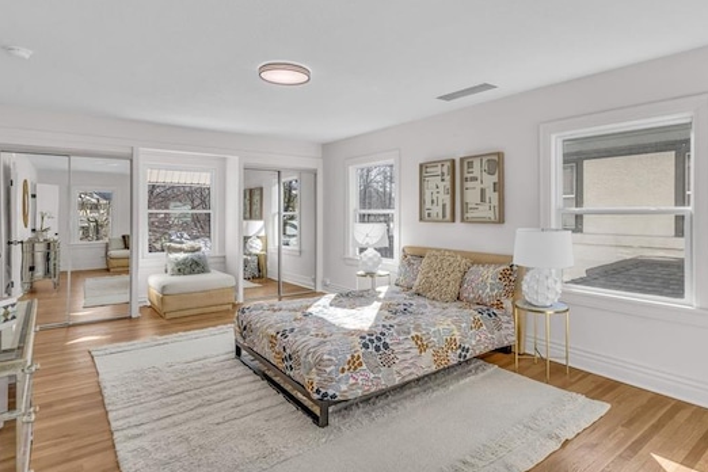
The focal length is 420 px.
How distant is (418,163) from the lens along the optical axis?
502 cm

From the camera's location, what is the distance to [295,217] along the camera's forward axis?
21.6 ft

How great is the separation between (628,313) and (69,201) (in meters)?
5.80

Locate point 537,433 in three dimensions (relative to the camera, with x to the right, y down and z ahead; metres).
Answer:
(1.08, 1.16, 2.44)

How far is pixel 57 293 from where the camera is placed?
5016mm

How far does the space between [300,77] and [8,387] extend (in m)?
3.04

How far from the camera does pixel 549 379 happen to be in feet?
10.7

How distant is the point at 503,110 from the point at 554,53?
116 centimetres

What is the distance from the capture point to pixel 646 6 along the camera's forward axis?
2152mm

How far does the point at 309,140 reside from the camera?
6424mm

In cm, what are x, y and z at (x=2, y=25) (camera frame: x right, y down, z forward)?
(-211, -127, 258)

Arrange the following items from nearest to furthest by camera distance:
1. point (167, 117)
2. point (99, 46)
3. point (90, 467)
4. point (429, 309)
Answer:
point (90, 467), point (99, 46), point (429, 309), point (167, 117)

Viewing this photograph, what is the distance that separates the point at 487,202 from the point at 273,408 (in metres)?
2.74

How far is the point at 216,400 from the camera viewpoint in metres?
2.97

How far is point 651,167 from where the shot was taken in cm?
310

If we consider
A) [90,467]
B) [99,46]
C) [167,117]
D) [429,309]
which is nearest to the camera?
[90,467]

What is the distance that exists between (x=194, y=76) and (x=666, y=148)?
3.78 m

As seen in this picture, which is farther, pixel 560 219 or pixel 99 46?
pixel 560 219

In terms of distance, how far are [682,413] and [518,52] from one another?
2668 millimetres

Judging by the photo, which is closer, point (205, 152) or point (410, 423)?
point (410, 423)

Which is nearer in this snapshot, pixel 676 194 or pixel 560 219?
pixel 676 194

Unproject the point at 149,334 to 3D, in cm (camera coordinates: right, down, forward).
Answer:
(-219, 105, 467)

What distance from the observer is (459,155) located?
4.51 m
